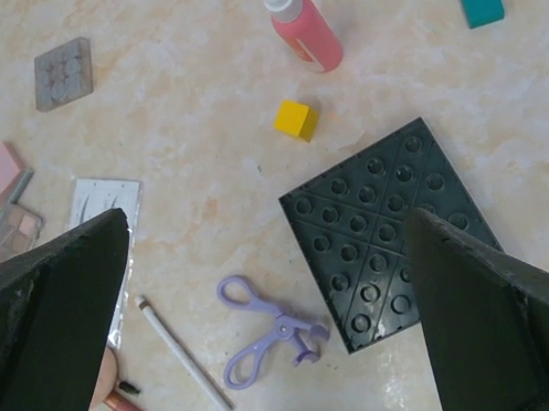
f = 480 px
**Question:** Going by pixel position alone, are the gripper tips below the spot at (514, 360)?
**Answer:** No.

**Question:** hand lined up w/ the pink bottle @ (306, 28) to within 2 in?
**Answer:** no

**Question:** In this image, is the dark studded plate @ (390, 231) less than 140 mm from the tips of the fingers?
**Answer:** no

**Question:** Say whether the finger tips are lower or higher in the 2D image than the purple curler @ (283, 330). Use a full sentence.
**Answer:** In the 2D image, the finger tips appear higher than the purple curler @ (283, 330).

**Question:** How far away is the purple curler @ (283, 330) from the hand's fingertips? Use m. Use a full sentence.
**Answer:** The distance from the fingertips to the purple curler @ (283, 330) is 0.240 m.

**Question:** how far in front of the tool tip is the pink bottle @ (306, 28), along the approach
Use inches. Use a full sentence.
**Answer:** In the pointing direction, the distance still to close between the jaws and the pink bottle @ (306, 28) is 8.0 in.

